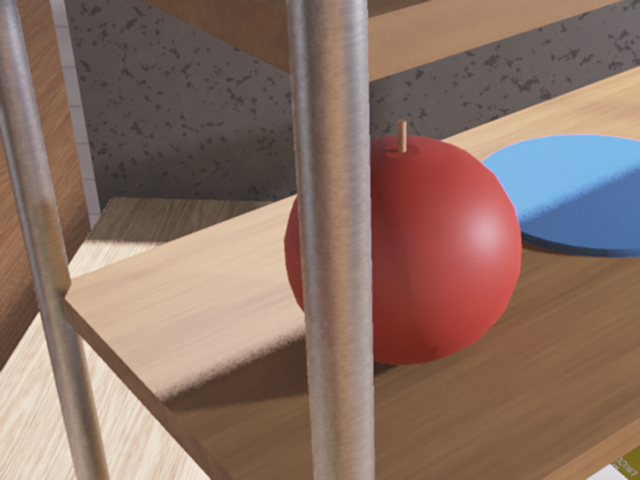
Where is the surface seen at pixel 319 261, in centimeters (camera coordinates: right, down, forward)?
(0.0, 0.4, 19.8)

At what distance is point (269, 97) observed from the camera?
73.9 cm

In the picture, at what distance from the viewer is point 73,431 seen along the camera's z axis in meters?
0.42

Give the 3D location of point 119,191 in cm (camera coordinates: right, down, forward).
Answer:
(-15.7, -3.8, 79.7)

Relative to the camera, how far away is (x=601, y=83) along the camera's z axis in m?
0.54

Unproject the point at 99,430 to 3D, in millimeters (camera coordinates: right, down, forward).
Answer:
(-93, 80, 428)

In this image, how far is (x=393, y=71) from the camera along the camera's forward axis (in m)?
0.19

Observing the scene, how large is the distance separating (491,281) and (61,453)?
0.33 meters

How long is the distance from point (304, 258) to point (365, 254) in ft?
0.04

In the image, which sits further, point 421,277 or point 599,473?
point 599,473

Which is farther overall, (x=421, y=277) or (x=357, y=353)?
(x=421, y=277)

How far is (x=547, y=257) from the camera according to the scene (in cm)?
39.5

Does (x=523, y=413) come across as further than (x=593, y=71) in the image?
No

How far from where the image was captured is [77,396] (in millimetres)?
411

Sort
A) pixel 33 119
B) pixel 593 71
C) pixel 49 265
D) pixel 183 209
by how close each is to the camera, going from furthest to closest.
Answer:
1. pixel 183 209
2. pixel 593 71
3. pixel 49 265
4. pixel 33 119

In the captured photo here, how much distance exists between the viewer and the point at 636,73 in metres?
0.55

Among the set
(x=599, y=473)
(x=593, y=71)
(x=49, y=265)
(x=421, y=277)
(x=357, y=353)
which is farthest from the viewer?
(x=593, y=71)

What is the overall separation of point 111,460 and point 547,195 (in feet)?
0.90

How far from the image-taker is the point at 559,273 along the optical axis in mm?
384

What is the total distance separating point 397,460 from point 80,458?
7.05 inches

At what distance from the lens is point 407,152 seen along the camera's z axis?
1.037 ft

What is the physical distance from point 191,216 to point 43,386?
210mm

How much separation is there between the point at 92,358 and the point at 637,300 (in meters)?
0.36
